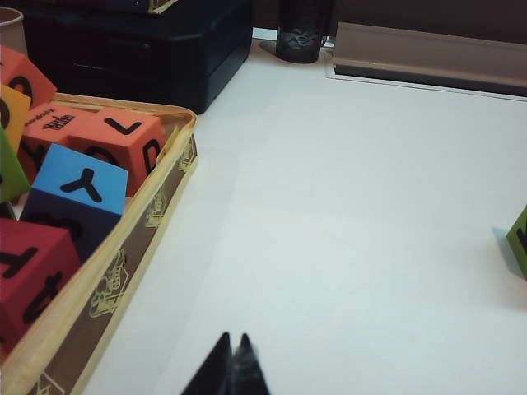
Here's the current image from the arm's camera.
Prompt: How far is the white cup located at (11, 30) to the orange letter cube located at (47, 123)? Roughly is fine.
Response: Around 15 cm, point to point.

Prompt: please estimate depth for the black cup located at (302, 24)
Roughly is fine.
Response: About 59 cm.

